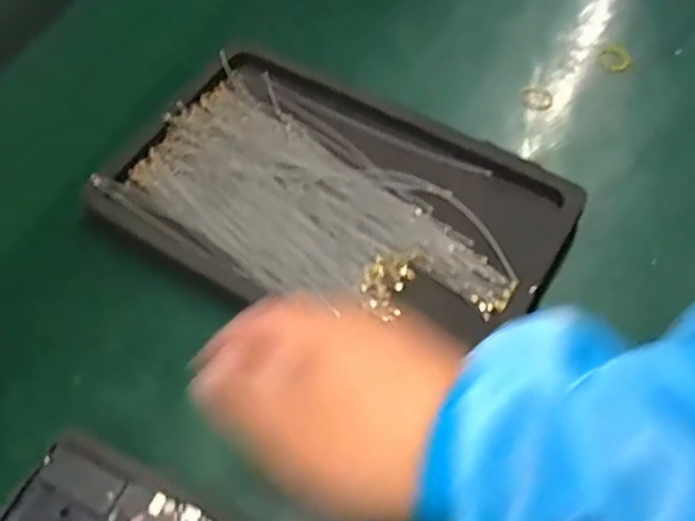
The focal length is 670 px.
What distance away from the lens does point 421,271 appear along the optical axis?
360mm

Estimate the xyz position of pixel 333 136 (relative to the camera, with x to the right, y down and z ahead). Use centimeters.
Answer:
(-0.9, -7.5, 40.9)

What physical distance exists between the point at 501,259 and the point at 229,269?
146mm

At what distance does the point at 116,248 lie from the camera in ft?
1.269

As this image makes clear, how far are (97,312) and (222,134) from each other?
0.128 meters

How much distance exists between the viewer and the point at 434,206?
380 millimetres

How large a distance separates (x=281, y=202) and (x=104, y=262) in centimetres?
10.7

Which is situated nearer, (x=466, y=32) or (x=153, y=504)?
(x=153, y=504)

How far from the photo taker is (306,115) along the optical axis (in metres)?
0.418

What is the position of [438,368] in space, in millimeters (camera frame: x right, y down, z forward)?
(29, 35, 215)

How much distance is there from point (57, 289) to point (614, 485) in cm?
31.3

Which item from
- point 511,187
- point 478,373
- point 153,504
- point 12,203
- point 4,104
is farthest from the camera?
point 4,104

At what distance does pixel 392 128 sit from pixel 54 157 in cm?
23.2

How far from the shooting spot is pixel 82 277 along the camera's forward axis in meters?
0.383

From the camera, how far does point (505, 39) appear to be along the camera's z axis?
46.6 cm

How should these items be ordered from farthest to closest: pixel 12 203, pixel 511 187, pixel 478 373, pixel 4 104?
pixel 4 104
pixel 12 203
pixel 511 187
pixel 478 373

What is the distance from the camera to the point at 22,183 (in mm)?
441

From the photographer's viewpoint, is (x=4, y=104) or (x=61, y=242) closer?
(x=61, y=242)

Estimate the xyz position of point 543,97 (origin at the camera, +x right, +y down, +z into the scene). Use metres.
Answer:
(0.125, -0.104, 0.430)

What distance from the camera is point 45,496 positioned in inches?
11.54

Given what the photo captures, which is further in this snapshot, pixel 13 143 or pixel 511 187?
pixel 13 143

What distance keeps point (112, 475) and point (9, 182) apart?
238 mm

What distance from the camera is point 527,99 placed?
435mm
